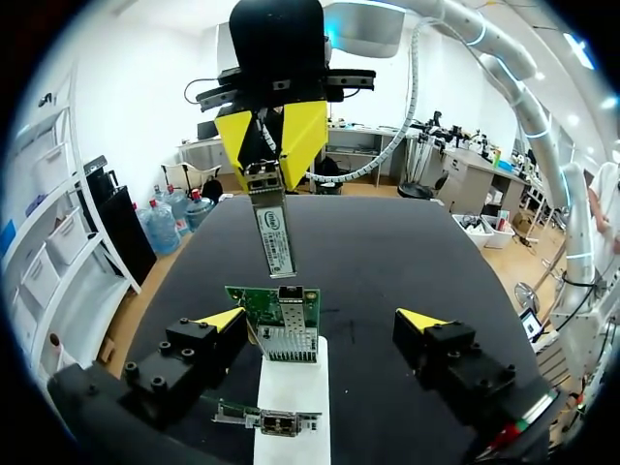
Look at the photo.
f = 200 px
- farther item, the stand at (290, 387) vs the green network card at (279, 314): the stand
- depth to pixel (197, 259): 35.9cm
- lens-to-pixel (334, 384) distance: 19.4cm
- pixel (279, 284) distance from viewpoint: 32.1cm
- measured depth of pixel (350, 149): 244.2cm
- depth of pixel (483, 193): 147.9cm
